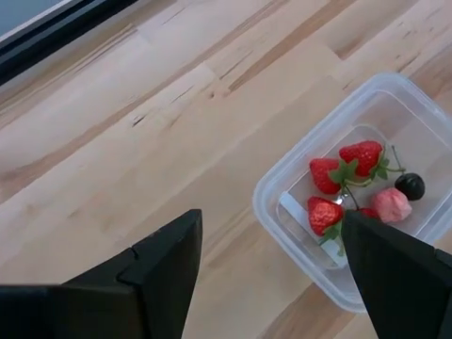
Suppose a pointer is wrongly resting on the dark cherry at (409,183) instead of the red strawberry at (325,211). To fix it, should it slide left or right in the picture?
left
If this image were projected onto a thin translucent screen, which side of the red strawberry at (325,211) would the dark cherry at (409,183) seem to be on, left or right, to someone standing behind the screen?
left
